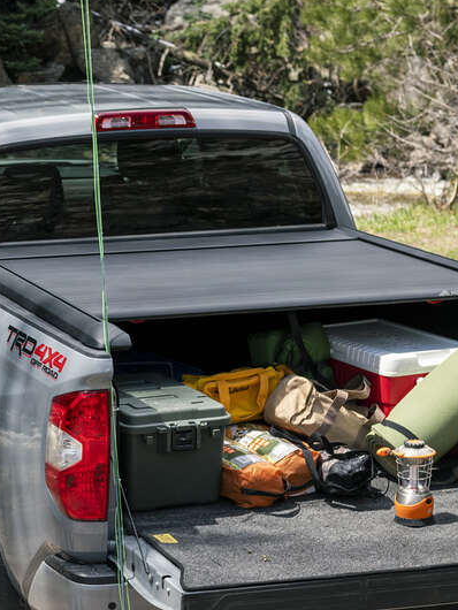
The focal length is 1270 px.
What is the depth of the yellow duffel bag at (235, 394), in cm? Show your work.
Edge pixels: (183, 382), (286, 370)
Real size ≈ 36.8 cm
Size in the image = √((286 - 183)² + (382 - 370)²) = 104 px
Distance from the camera = focal length · real size / size in the image = 1270 · 36.8 / 104 = 449.4 cm
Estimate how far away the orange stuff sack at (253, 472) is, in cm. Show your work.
Edge pixels: (220, 483), (286, 483)
Real size ≈ 20.7 cm
Size in the image = 286 - 220 = 66 px
Distance from the camera = focal length · real size / size in the image = 1270 · 20.7 / 66 = 398.3 cm
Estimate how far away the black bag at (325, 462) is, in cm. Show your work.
Edge pixels: (275, 435), (372, 458)
Real size ≈ 31.8 cm
Size in the image = √((372 - 275)² + (458 - 435)²) = 100 px
Distance from the camera = focal length · real size / size in the image = 1270 · 31.8 / 100 = 403.9 cm
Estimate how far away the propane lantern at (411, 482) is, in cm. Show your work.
Edge pixels: (414, 439), (414, 525)
Real size ≈ 26.2 cm
Size in the image = 525 - 439 = 86 px
Distance from the camera = focal length · real size / size in the image = 1270 · 26.2 / 86 = 386.9 cm
